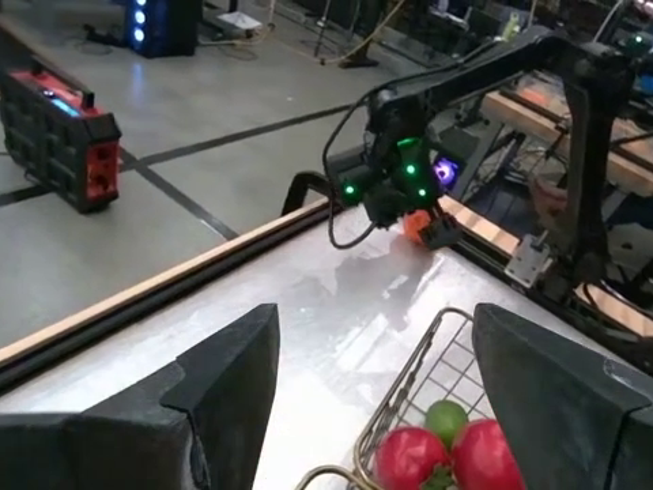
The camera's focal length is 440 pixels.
<question>From the camera, how far is the surface at x=142, y=223? Report lengths in m.</question>
<answer>Close to 1.88 meters.</answer>
<question>Depth estimate for the surface at x=472, y=436, please. Report lengths in m.</question>
<answer>It's 0.38 meters away.</answer>
<question>How far away does the surface at x=317, y=437 sit from the point where this was shot? Report lengths in m.</question>
<answer>Depth: 0.43 meters.</answer>
<question>Is it the surface at x=637, y=237 or the surface at x=591, y=354 that's farther from the camera?</question>
<answer>The surface at x=637, y=237, it's more distant.</answer>
<question>Could you check if the surface at x=460, y=143 is closer to the camera than 5.3 meters?</question>
<answer>Yes</answer>
<question>Estimate the camera's range to the surface at x=215, y=193. Report lengths in m.</question>
<answer>2.22 meters or so.</answer>
<question>If I drew a straight line from the surface at x=317, y=437 to the surface at x=460, y=143, how long would it be? Report lengths in m.</question>
<answer>Roughly 2.22 meters in a straight line.</answer>
